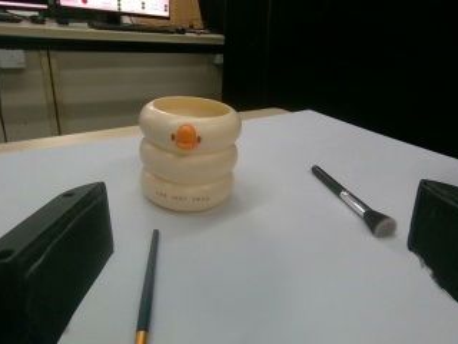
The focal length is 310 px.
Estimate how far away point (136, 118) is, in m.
1.655
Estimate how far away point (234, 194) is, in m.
0.361
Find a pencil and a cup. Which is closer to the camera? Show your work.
Pencil: at (149, 275), depth ~ 23.3 cm
Cup: at (189, 125), depth ~ 27.3 cm
Compare the depths: 23.3 < 27.3
Closer to the camera: pencil
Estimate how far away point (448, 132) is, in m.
0.953
